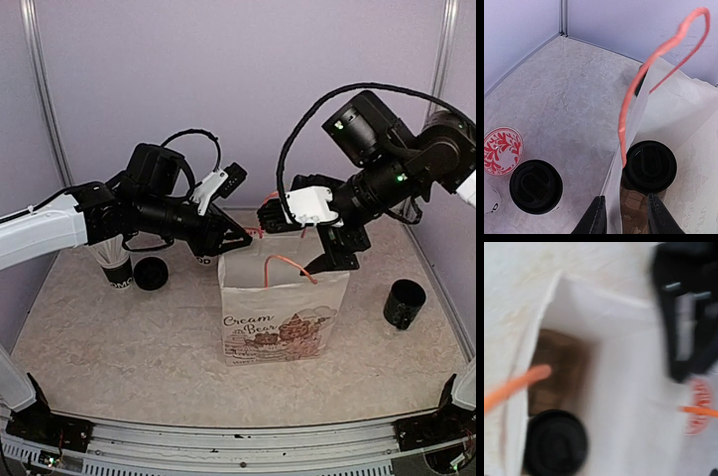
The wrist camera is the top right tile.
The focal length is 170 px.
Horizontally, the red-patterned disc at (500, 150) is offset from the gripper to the left.
